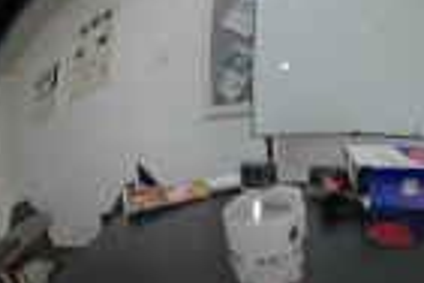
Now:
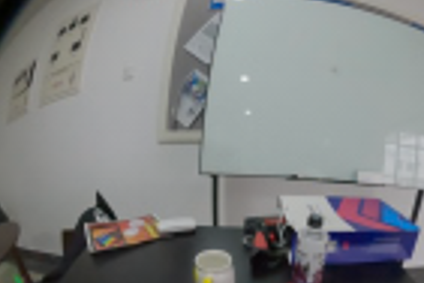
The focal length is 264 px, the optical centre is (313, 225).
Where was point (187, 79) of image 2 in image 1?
[229, 53]
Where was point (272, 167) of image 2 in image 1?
[330, 124]
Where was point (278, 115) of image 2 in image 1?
[331, 72]
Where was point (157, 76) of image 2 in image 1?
[196, 54]
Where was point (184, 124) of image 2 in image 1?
[231, 98]
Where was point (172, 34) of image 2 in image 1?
[207, 13]
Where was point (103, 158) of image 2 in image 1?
[145, 141]
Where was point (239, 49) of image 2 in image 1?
[281, 12]
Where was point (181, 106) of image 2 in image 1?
[226, 80]
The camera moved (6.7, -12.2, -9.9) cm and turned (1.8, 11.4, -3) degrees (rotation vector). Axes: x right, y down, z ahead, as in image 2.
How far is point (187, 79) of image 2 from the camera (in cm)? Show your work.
Same point in image 1: (229, 53)
Lens distortion: too large to triangulate
Depth by eye ~ 120.0 cm
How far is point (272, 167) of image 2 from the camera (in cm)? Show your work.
Same point in image 1: (330, 124)
Lens distortion: too large to triangulate
Depth by eye ~ 111.6 cm
